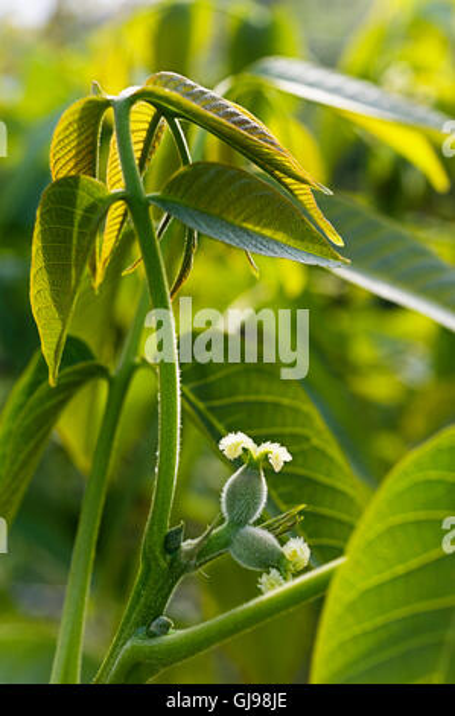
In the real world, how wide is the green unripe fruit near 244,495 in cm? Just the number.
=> 0.8
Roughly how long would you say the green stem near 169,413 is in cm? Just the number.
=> 10.7
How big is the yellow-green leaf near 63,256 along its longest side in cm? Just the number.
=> 3.8
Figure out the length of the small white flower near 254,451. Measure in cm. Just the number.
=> 1.4
